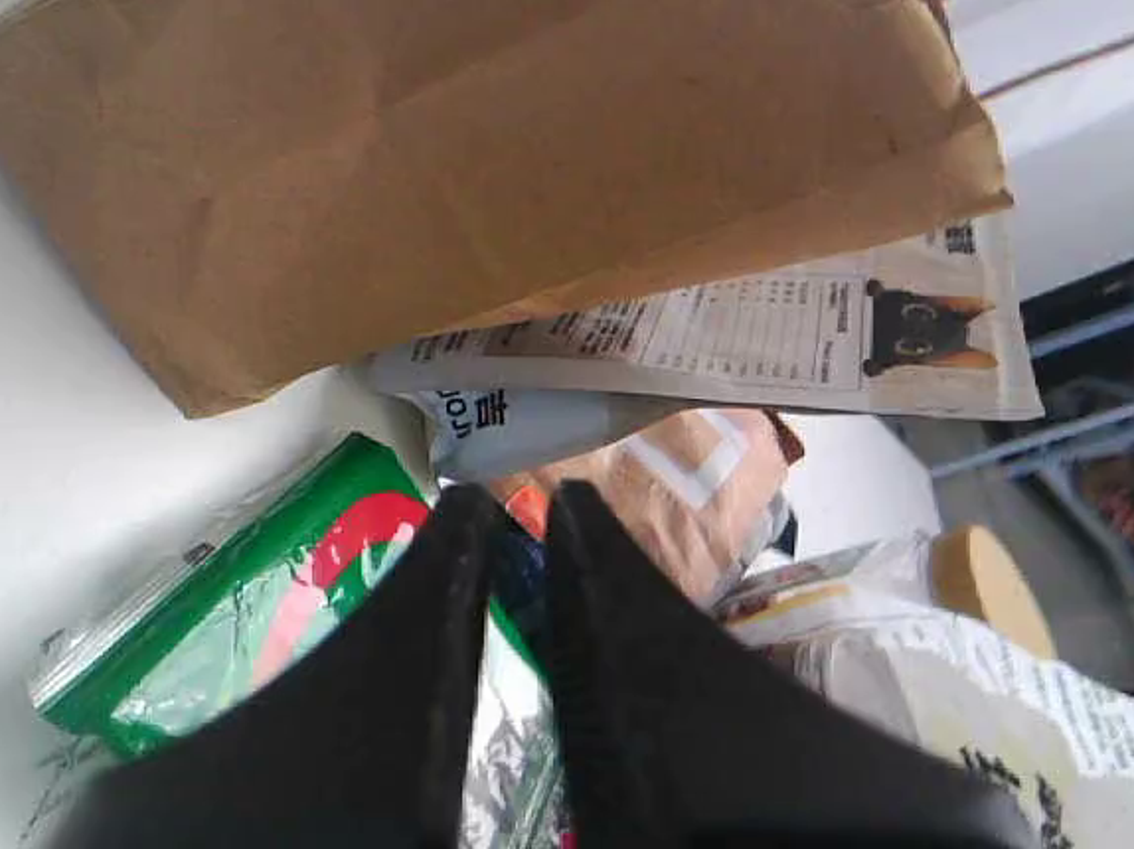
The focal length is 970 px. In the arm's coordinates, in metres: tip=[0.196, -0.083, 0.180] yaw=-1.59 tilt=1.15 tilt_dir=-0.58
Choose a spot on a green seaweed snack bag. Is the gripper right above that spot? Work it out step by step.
Green seaweed snack bag: pixel (245, 591)
Where the gripper would land: left of the image
Error right in the image: about 0.076 m
Error up in the image: about 0.045 m
Image right, in the arm's axes = (cos(yaw), sin(yaw)) = (cos(-1.59), sin(-1.59)) = (-0.019, -1.000)
Image up, in the arm's axes = (-sin(yaw), cos(yaw)) = (1.000, -0.019)
Move = error right * image right + error up * image up = 0.076 * (-0.019, -1.000) + 0.045 * (1.000, -0.019) = (0.044, -0.077) m
Target = tip + move = (0.196, -0.083) + (0.044, -0.077) = (0.240, -0.160) m
Length of the move = sqrt(0.044^2 + (-0.077)^2) = 0.089 m
Lined up (within 0.02 m)? 0.089 >= 0.02, so no
